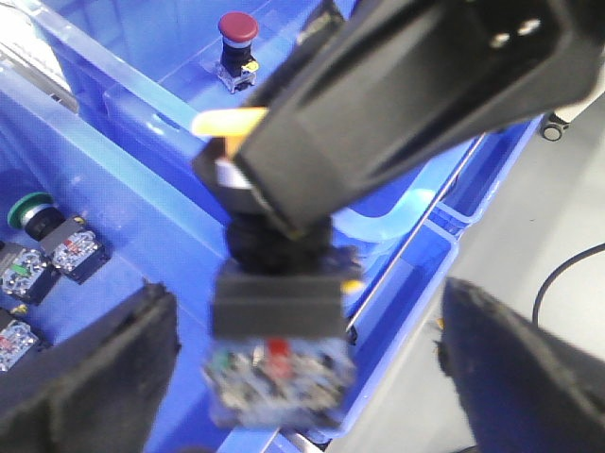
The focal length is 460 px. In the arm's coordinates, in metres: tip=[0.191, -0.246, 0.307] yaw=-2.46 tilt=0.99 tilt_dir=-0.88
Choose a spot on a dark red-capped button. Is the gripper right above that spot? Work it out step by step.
Dark red-capped button: at (238, 27)
Going straight down, the gripper lands at: (300, 362)
Error right in the image ≈ -0.066 m
Error up in the image ≈ 0.392 m
Image right, in the arm's axes = (cos(yaw), sin(yaw)) = (cos(-2.46), sin(-2.46)) = (-0.777, -0.630)
Image up, in the arm's axes = (-sin(yaw), cos(yaw)) = (0.630, -0.777)
Move = error right * image right + error up * image up = -0.066 * (-0.777, -0.630) + 0.392 * (0.630, -0.777) = (0.298, -0.263) m
Target = tip + move = (0.191, -0.246) + (0.298, -0.263) = (0.489, -0.509) m
Distance to move = sqrt(0.298^2 + (-0.263)^2) = 0.397 m
Lined up (within 0.02 m)? 0.397 >= 0.02, so no
